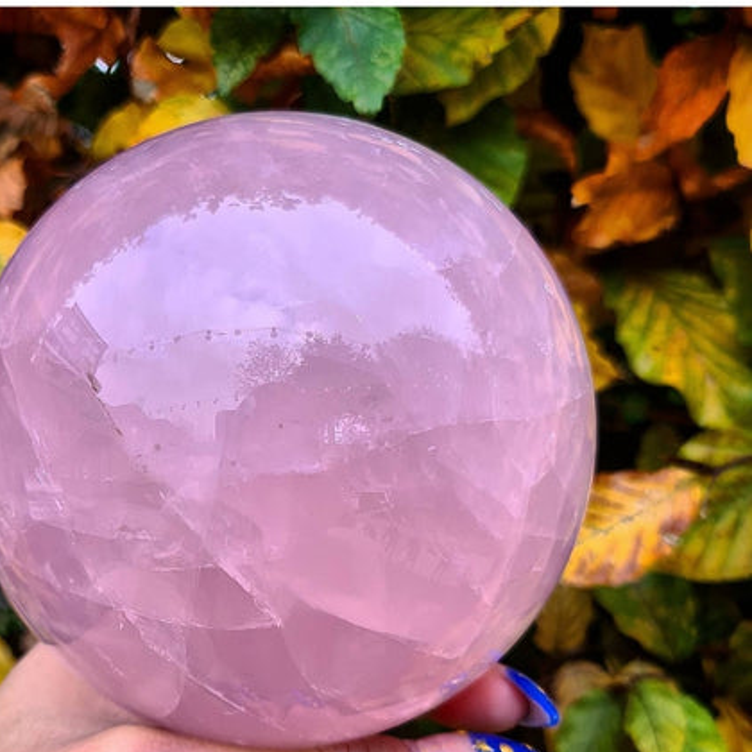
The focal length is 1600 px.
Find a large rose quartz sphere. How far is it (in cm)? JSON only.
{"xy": [280, 430], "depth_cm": 29.5}
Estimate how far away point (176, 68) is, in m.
0.408
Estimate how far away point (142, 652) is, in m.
0.316
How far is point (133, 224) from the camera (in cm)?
30.9
